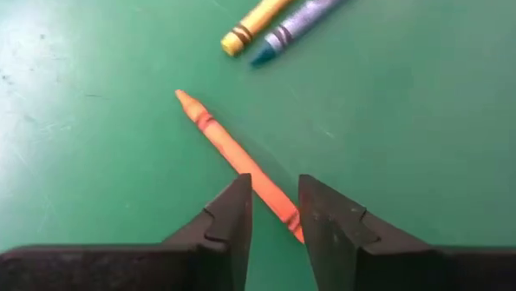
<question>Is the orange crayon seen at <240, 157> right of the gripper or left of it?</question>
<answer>left</answer>
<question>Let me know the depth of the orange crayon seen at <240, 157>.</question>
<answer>12.6 cm</answer>
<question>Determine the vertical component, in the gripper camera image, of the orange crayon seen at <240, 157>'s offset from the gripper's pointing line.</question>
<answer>up 0.4 cm</answer>
